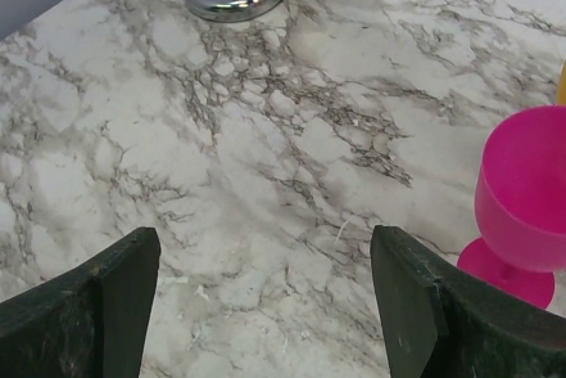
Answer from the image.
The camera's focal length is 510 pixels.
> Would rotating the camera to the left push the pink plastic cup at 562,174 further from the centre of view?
yes
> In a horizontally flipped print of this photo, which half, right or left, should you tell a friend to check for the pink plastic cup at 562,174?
left
